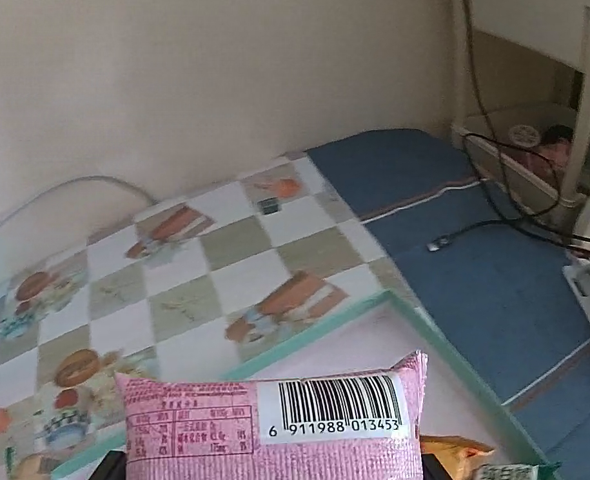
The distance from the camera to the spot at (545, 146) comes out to five hundred fourteen millimetres.
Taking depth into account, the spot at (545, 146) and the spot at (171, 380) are five hundred ninety-six millimetres apart.
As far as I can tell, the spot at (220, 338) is three hundred nine millimetres from the camera.
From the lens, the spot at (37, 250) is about four hundred thirty-seven millimetres away.
